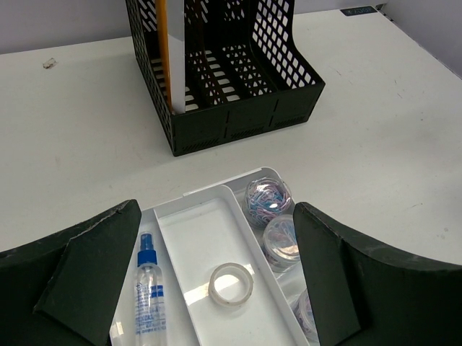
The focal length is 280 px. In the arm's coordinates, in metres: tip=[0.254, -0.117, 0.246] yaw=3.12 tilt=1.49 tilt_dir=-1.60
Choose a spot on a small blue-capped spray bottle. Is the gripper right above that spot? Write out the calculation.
Small blue-capped spray bottle: pixel (149, 308)
Spot straight below the gripper: (200, 298)
Error right in the picture ≈ -0.055 m
Error up in the picture ≈ -0.015 m
Picture right, in the arm's axes = (cos(yaw), sin(yaw)) = (cos(3.12), sin(3.12)) = (-1.000, 0.022)
Picture up, in the arm's axes = (-sin(yaw), cos(yaw)) = (-0.022, -1.000)
Move = error right × picture right + error up × picture up = -0.055 × (-1.000, 0.022) + (-0.015) × (-0.022, -1.000) = (0.055, 0.014) m
Goal = tip + move = (0.254, -0.117) + (0.055, 0.014) = (0.309, -0.103) m
Distance to move = √(0.055² + 0.014²) = 0.057 m
Lined up (within 0.02 m)? 0.057 ≥ 0.02, so no
